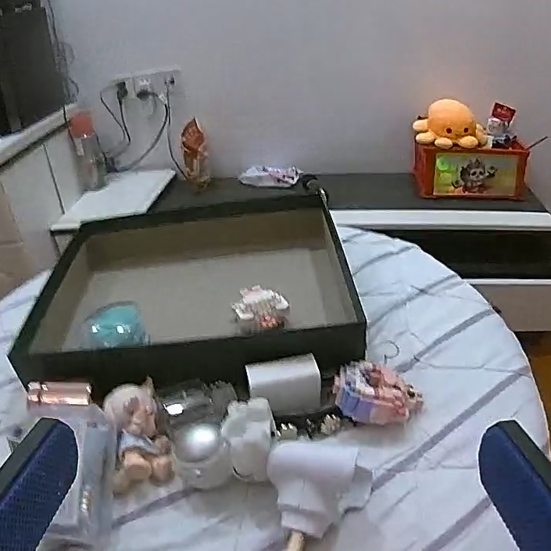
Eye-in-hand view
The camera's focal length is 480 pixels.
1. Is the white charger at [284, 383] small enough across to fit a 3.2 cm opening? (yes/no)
No
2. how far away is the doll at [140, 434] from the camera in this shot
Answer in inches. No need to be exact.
Approx. 12 in
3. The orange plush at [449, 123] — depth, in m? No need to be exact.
Approx. 1.21 m
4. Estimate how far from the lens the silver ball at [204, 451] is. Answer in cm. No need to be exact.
Approx. 28 cm
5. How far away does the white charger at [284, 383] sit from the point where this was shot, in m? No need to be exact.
Approx. 0.32 m
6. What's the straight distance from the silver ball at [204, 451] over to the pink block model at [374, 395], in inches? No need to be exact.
Approx. 5 in
